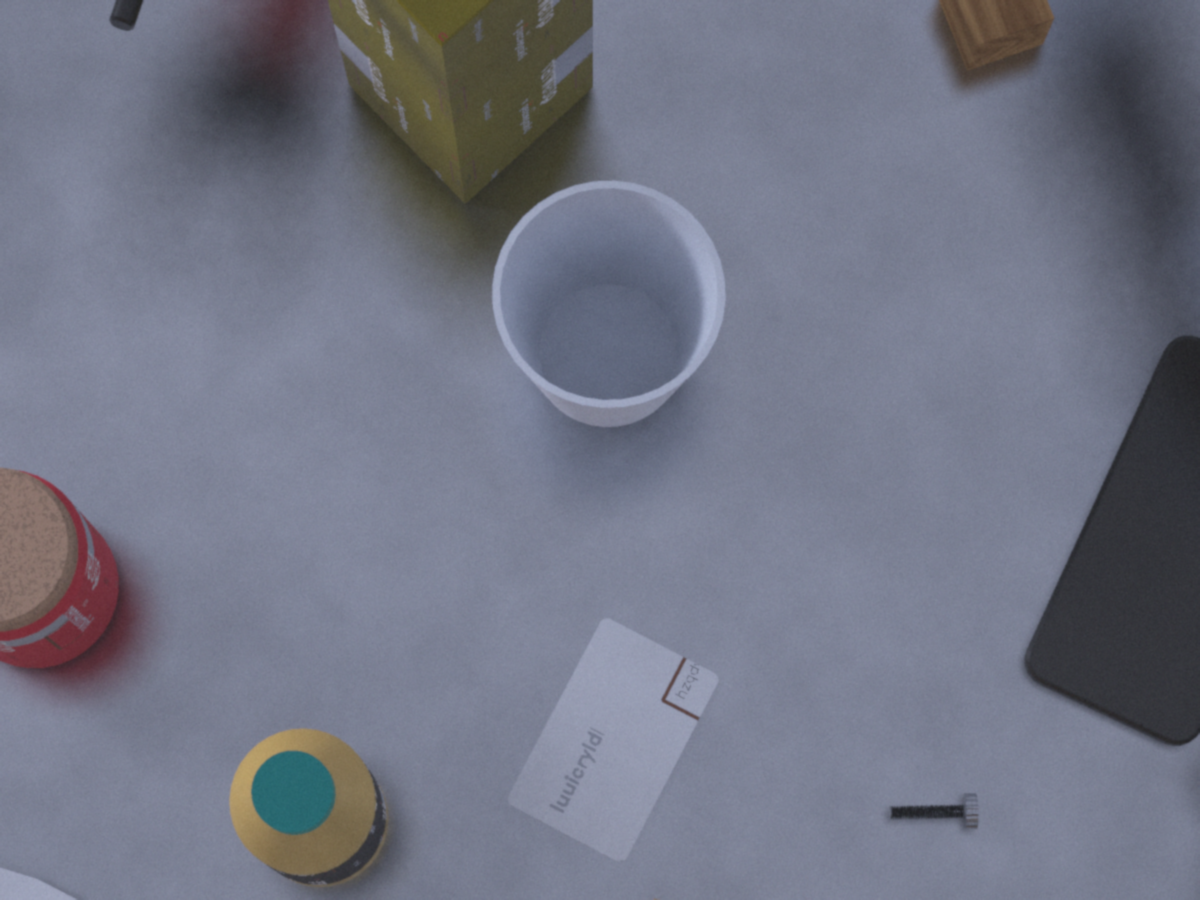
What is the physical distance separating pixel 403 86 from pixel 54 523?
0.717 feet

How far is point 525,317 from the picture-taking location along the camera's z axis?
132.8 centimetres

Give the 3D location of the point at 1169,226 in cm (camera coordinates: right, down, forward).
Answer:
(23.9, -9.4, 138.1)

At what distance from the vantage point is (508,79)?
50.26 inches

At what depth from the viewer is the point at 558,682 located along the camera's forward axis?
1.344m

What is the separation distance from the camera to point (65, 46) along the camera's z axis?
139.5 centimetres

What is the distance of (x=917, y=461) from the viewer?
4.468ft

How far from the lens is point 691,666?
1345mm

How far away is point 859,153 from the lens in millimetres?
1387

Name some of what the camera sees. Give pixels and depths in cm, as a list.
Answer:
- cup (608, 299): 137.1 cm
- phone (1137, 572): 134.5 cm

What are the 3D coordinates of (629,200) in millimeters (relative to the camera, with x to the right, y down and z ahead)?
(11, -97, 1284)

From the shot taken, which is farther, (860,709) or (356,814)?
(860,709)

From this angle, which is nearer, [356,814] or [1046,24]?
[356,814]

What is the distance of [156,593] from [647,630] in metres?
0.202

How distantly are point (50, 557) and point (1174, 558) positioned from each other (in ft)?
1.488

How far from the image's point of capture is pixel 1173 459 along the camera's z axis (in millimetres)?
1354

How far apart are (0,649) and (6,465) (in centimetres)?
10.6
